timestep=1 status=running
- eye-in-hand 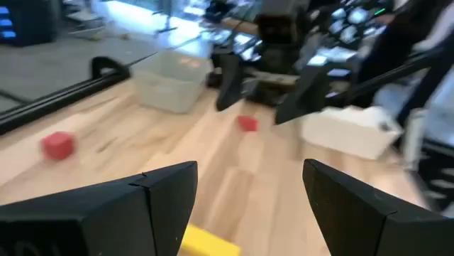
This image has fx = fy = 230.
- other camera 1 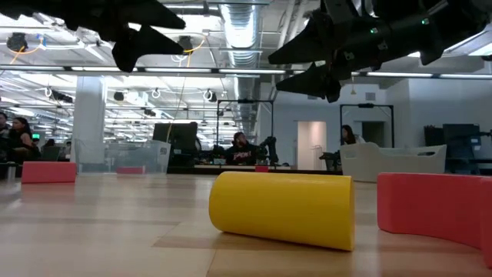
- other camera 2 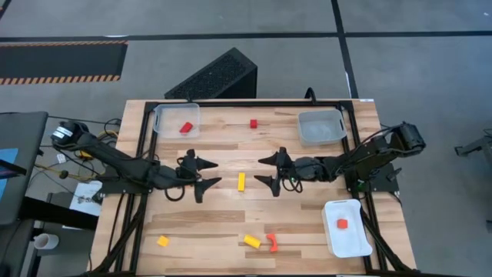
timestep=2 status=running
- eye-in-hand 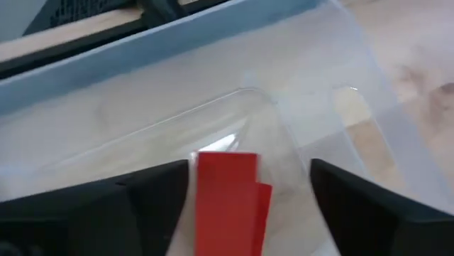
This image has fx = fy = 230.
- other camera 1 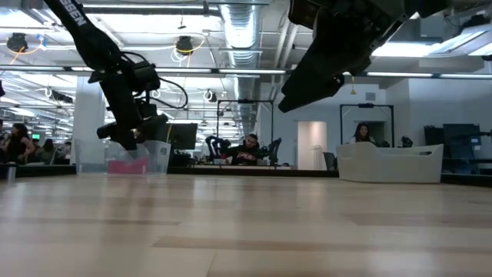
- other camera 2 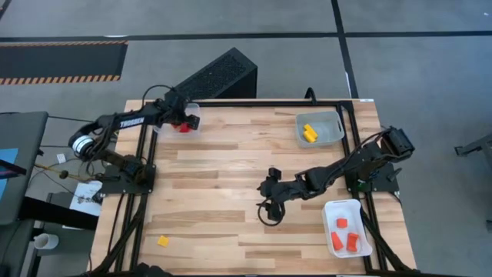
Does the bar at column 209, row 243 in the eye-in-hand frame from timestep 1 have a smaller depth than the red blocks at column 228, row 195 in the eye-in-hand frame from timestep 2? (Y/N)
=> N.
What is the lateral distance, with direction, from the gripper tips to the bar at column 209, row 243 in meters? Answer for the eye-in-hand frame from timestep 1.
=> Left: 0.035 m.
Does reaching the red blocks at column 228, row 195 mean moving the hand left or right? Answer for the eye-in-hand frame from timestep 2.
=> Left.
